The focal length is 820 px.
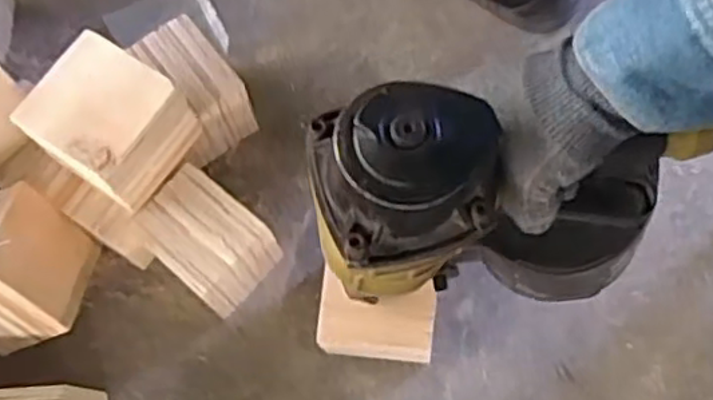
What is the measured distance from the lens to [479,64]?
2.610 ft

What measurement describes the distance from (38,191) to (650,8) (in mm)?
510

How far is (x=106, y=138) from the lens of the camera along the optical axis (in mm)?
624

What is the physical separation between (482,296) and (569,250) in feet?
0.64

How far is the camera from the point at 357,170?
406 millimetres

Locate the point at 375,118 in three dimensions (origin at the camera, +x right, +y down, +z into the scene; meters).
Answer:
(0.010, -0.040, 0.406)

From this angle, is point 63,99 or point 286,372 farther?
point 286,372

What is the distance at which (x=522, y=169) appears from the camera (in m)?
0.44

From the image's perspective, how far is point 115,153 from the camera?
2.032 ft

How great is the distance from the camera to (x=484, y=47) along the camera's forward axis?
799 mm

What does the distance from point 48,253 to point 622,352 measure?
49.9 cm

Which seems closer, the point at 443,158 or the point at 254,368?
the point at 443,158

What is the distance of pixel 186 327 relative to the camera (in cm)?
75.0

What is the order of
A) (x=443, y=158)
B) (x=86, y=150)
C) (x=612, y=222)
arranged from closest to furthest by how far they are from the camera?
(x=443, y=158)
(x=612, y=222)
(x=86, y=150)

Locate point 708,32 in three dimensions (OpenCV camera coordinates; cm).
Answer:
(16.4, -7.8, 37.7)

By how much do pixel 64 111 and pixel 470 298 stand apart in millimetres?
379

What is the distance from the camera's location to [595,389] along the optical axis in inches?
27.82

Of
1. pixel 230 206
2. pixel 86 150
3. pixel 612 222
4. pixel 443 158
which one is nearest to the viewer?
pixel 443 158

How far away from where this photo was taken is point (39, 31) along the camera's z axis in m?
0.86

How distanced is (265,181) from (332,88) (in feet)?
0.37

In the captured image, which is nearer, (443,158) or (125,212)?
(443,158)

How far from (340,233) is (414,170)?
0.06 meters

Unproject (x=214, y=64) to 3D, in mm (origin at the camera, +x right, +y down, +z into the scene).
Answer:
(-126, -120, 739)
